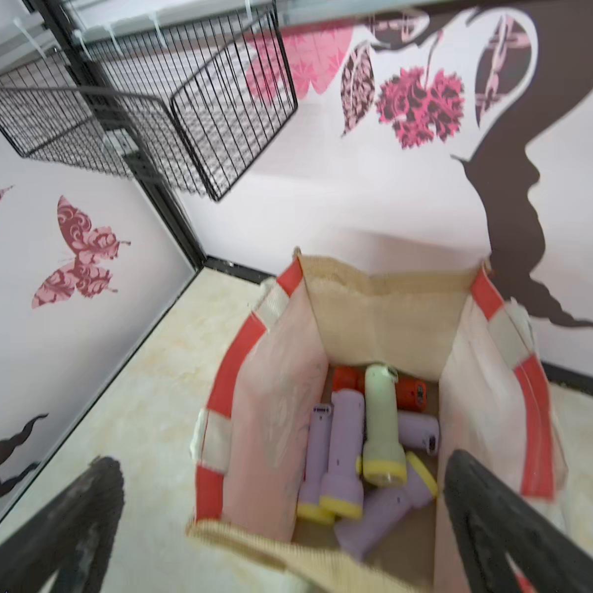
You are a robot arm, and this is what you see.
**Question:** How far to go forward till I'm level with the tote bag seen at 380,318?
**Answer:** 9 inches.

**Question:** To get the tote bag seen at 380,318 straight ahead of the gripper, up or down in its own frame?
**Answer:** Go down.

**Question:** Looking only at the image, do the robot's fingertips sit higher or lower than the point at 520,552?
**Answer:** The robot's fingertips are higher in the image.

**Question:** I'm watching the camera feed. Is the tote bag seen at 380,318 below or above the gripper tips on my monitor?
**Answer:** The tote bag seen at 380,318 appears above the gripper tips in the image.

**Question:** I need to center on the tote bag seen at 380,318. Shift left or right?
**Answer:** Confirmed: right.

